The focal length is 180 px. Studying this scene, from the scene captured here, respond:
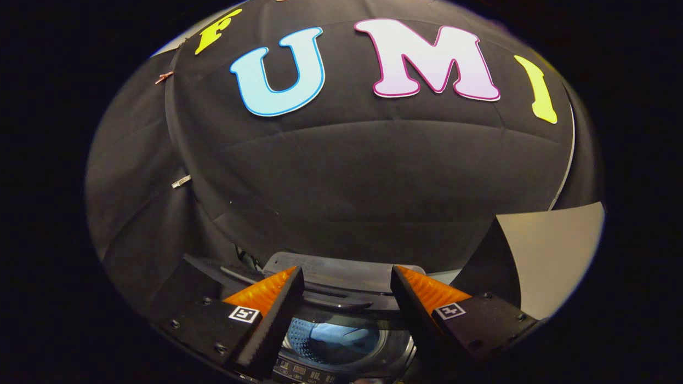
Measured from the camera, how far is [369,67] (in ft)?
1.084

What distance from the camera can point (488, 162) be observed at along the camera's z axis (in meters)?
0.375

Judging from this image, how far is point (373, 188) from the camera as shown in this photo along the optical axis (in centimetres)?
53.1

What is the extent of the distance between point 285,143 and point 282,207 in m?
0.297

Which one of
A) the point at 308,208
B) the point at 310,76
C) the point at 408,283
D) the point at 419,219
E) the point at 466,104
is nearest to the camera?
the point at 408,283

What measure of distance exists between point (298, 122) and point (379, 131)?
22.5cm

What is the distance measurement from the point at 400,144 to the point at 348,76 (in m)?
0.242

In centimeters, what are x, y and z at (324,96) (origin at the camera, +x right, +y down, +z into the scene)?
(-4.7, -28.7, 40.4)

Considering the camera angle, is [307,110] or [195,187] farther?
[195,187]

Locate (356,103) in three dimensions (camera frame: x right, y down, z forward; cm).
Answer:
(3.4, -25.5, 40.0)

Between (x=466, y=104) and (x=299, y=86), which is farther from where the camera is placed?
(x=299, y=86)

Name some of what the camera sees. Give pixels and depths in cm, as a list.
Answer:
- booth wall (343, 175): 53.0 cm

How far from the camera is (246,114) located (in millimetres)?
477

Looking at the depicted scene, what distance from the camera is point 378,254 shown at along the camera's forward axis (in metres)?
0.714

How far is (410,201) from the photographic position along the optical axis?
1.705 ft

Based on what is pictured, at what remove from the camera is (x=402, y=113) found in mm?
384

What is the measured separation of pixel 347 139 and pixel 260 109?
0.296 metres

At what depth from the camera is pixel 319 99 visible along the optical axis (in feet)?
1.352
